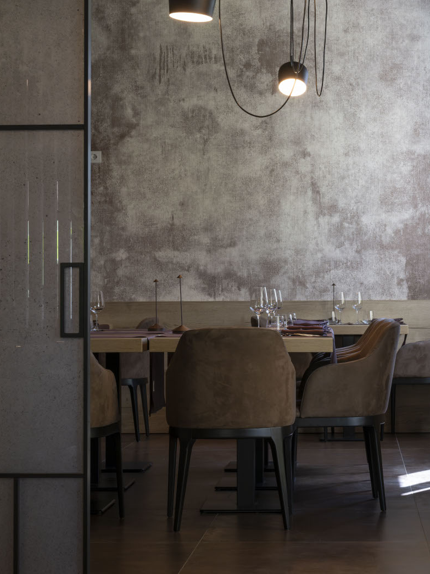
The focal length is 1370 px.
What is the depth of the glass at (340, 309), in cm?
914.0
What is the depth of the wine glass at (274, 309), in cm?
735.2
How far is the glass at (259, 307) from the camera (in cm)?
650.3
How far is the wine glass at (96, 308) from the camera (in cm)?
748.2
